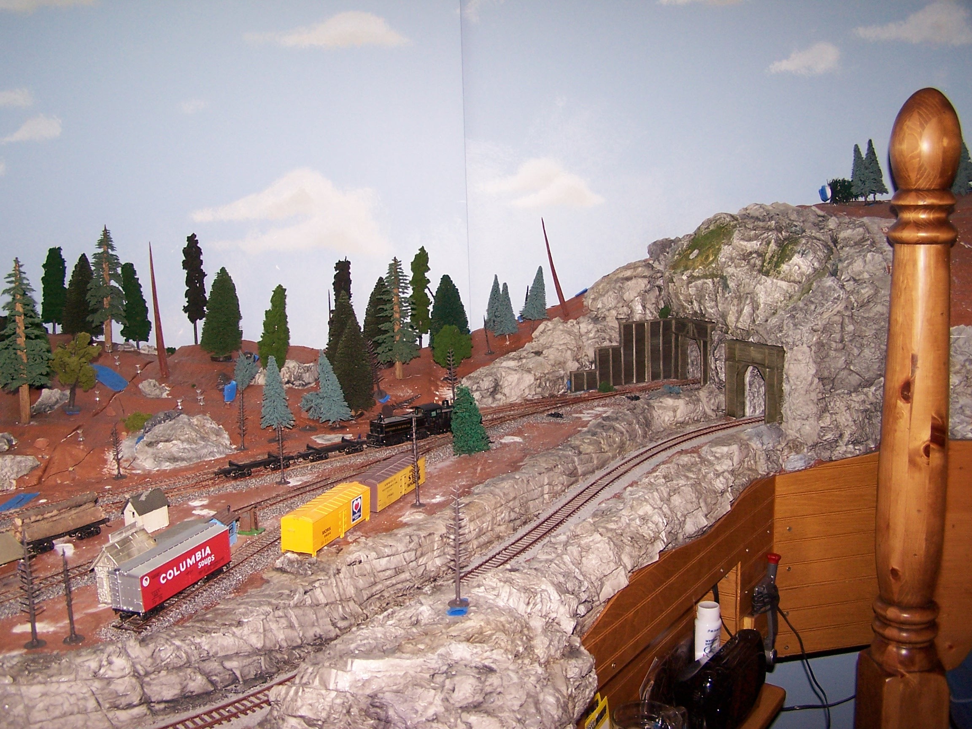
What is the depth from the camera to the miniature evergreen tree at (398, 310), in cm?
177.4
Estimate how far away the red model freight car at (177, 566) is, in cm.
105.8
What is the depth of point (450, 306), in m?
1.873
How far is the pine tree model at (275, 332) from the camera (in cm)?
169.0
